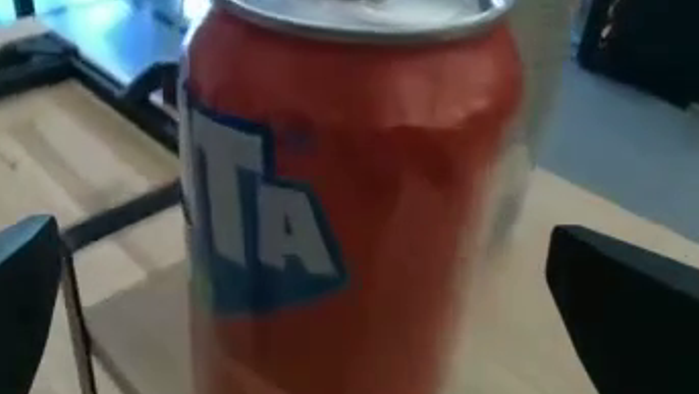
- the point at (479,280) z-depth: 24.2 cm.
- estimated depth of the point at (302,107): 10.4 cm.
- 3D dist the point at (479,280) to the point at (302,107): 15.3 cm.
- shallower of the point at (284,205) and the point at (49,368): The point at (284,205).
